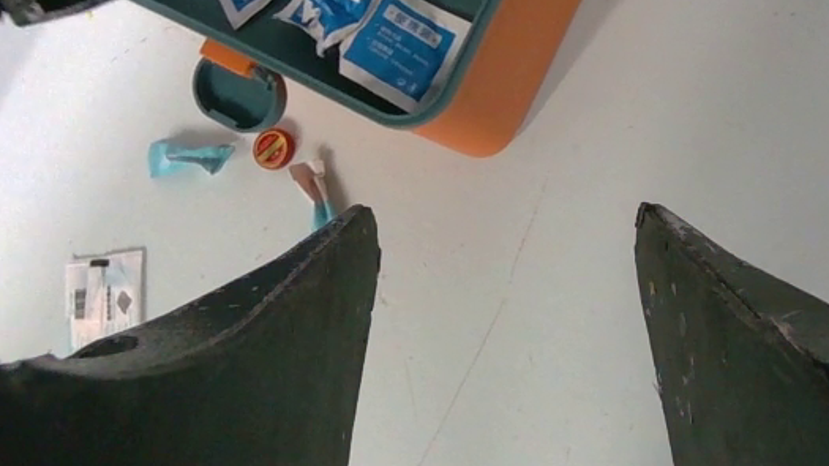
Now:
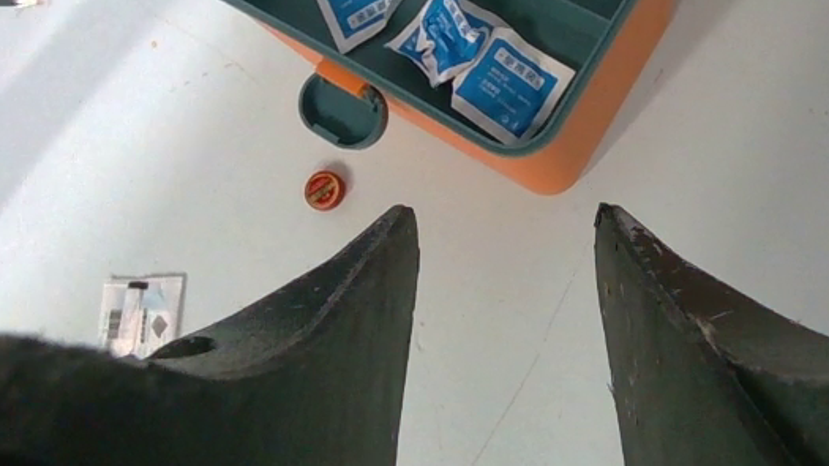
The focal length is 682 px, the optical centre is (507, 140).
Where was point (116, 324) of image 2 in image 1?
[81, 304]
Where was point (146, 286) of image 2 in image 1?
[107, 263]
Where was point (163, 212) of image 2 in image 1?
[109, 192]
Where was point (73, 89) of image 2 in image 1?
[8, 74]
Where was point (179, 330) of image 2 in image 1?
[143, 306]
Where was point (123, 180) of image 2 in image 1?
[68, 163]
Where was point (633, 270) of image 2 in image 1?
on the gripper
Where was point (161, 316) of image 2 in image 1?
[125, 292]
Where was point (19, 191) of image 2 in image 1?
out of view
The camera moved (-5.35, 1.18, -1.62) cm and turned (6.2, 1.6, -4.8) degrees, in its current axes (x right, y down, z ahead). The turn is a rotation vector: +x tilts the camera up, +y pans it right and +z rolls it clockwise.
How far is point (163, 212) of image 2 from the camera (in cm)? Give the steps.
Same point in image 1: (109, 192)
Lens distortion: small
With the camera's turn undone = (109, 192) rotated by (-6.2, -1.6, 4.8) degrees = (72, 233)
Shift in x = 72 - 163 = -91 px
Pixels from centre = 72 - 507 = -435 px
Depth = (focal length · move right - pixels from centre · move ahead) / shift = (682 · (-5.35) - (-435) · (-1.62)) / (-91) = (-3648.7 - 704.7) / (-91) = -4353.4 / (-91) = 47.8 cm
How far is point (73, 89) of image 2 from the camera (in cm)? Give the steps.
Same point in image 1: (8, 74)
Lens distortion: small
With the camera's turn undone = (8, 74) rotated by (-6.2, -1.6, 4.8) degrees = (-13, 105)
Shift in x = -13 - 73 = -86 px
Pixels from centre = -13 - 507 = -520 px
Depth = (focal length · move right - pixels from centre · move ahead) / shift = (682 · (-5.35) - (-520) · (-1.62)) / (-86) = (-3648.7 - 842.4) / (-86) = -4491.1 / (-86) = 52.2 cm
